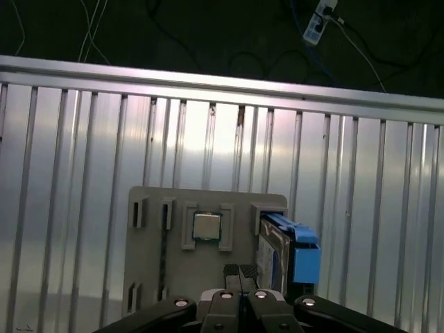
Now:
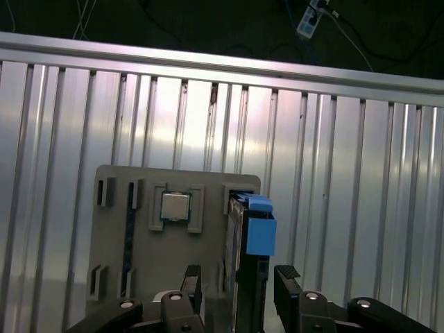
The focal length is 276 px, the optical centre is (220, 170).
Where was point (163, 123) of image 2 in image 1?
[192, 144]
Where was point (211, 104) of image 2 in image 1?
[238, 125]
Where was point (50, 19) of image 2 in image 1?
[59, 28]
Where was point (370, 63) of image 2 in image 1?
[376, 70]
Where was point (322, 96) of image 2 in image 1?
[344, 117]
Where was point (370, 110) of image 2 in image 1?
[390, 130]
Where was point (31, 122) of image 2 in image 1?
[66, 145]
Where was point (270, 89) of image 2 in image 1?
[294, 111]
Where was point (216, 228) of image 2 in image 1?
[245, 246]
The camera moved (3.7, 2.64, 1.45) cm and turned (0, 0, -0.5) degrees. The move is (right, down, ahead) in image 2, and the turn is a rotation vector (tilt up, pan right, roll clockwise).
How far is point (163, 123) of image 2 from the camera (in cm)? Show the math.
In image 1: (192, 144)
Lens distortion: small
With the camera's turn undone = (192, 144) rotated by (0, 0, 0.5) degrees = (192, 144)
Parallax in x = 192 - 163 = 29 px
Pixels from centre = 192 - 220 = -28 px
Depth = (focal length * move right - pixels from centre * move ahead) / parallax = (276 * 3.7 - (-28) * 1.45) / 29 = (1021.2 - (-40.6)) / 29 = 1061.8 / 29 = 36.6 cm
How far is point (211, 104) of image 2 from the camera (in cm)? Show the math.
In image 1: (238, 125)
Lens distortion: small
With the camera's turn undone = (238, 125) rotated by (0, 0, 0.5) degrees = (238, 125)
Parallax in x = 238 - 211 = 27 px
Pixels from centre = 238 - 220 = 18 px
Depth = (focal length * move right - pixels from centre * move ahead) / parallax = (276 * 3.7 - 18 * 1.45) / 27 = (1021.2 - 26.1) / 27 = 995.1 / 27 = 36.9 cm
